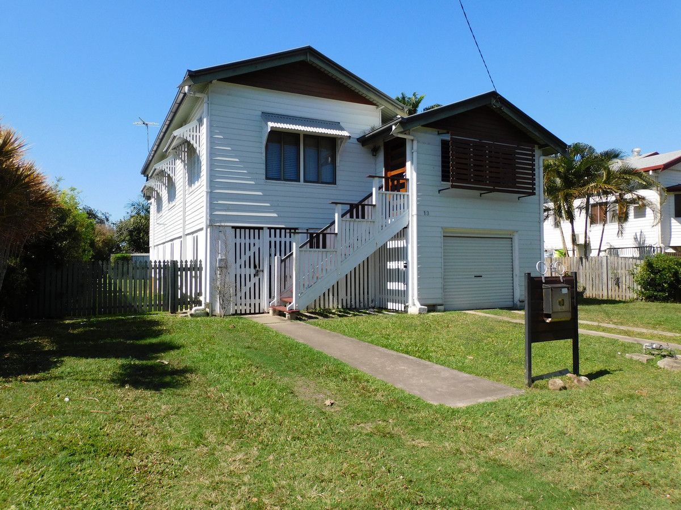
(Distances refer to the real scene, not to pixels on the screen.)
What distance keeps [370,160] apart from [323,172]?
1.80 meters

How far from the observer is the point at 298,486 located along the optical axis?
11.2 ft

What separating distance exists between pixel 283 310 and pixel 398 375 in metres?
5.93

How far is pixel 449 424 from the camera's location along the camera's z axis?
15.4ft

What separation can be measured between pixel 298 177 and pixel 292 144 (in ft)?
3.35

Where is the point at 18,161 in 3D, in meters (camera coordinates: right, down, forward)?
(-5.36, -1.56, 7.99)

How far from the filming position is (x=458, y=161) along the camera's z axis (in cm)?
1420

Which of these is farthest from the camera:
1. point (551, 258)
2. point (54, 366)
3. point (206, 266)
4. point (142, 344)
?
point (551, 258)

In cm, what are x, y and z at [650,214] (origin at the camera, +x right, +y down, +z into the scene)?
(1807, -237, 2802)

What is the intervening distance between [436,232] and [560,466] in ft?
35.5

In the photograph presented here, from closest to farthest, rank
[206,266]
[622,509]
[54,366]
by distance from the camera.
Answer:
[622,509] → [54,366] → [206,266]

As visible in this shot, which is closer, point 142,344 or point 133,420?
point 133,420

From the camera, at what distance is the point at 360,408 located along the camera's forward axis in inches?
202

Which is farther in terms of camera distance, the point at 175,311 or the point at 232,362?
the point at 175,311

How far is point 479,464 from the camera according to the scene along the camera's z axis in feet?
12.6

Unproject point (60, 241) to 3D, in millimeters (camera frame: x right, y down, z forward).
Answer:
(-7393, -367, 12672)

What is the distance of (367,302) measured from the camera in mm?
14664

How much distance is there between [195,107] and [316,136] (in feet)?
12.6

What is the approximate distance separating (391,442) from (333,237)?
9.51 meters

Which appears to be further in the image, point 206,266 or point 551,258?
point 551,258

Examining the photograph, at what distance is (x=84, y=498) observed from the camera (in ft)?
10.3

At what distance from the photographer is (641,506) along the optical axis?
126 inches

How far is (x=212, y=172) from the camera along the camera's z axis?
13258mm
